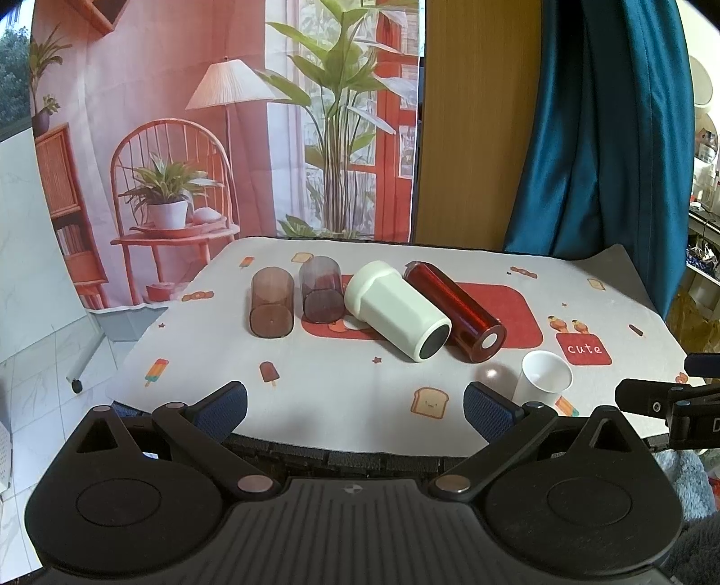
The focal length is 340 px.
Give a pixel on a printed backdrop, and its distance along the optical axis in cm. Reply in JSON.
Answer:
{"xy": [180, 135], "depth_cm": 73.7}

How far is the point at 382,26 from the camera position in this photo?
24.39 inches

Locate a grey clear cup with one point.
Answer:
[321,295]

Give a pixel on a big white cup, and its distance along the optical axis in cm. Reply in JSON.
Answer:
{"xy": [396, 311], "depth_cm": 42.1}

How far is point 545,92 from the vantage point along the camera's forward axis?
489mm

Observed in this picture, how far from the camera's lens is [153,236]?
90.0cm

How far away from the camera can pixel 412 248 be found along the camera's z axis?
2.382 feet

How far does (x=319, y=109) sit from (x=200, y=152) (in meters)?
0.339

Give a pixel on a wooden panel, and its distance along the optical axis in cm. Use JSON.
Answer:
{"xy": [477, 122], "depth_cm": 65.9}

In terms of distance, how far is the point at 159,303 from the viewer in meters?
1.035

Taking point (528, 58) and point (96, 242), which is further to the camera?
point (96, 242)

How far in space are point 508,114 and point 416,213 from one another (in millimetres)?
395

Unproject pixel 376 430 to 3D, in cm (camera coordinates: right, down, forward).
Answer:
(2.5, 13.8, 35.0)

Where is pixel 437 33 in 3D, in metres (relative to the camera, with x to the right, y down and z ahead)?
(0.203, -0.654, 0.596)

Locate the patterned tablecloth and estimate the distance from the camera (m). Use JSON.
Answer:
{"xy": [351, 383], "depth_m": 0.407}

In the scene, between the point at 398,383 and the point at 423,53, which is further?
the point at 423,53

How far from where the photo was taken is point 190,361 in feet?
1.394

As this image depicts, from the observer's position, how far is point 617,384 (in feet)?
1.233

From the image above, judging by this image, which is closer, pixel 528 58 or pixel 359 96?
pixel 528 58

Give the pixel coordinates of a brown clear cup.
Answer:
(271, 308)

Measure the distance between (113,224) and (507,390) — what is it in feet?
3.699

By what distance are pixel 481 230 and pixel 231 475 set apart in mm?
833

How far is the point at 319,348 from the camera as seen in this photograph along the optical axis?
0.459 metres
